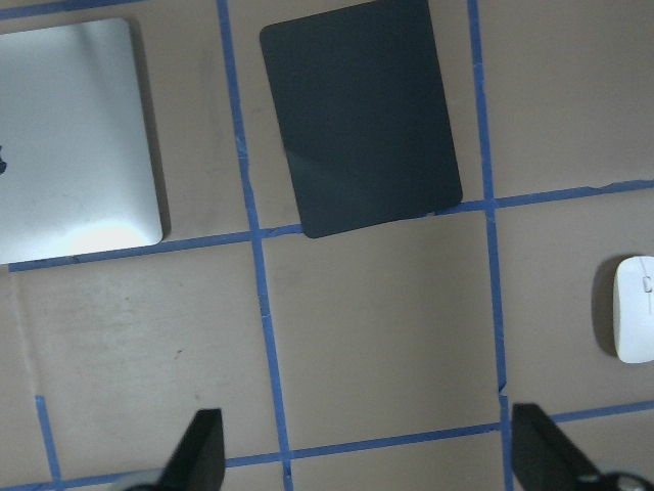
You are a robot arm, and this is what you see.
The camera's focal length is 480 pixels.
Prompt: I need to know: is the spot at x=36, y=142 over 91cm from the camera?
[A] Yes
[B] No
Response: [B]

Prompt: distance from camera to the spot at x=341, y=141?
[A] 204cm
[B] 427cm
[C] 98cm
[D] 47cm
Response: [D]

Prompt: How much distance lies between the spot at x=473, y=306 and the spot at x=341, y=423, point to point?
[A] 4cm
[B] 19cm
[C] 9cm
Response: [B]

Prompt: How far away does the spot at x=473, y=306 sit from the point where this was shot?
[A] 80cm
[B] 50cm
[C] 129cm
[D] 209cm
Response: [B]

